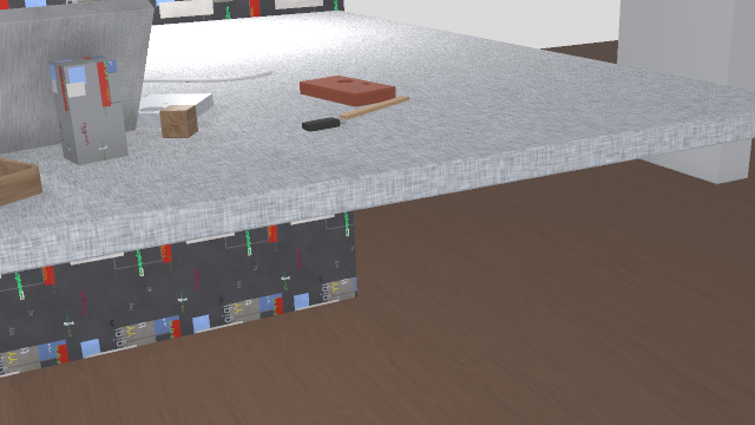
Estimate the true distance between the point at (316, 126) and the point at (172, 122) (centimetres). 14.8 cm
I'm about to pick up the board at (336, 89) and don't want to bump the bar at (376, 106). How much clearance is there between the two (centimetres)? 0.7 cm
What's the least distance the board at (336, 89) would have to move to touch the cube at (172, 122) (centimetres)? 19.1 cm
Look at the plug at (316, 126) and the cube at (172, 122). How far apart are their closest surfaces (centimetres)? 11.2 cm
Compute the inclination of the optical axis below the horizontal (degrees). 19 degrees
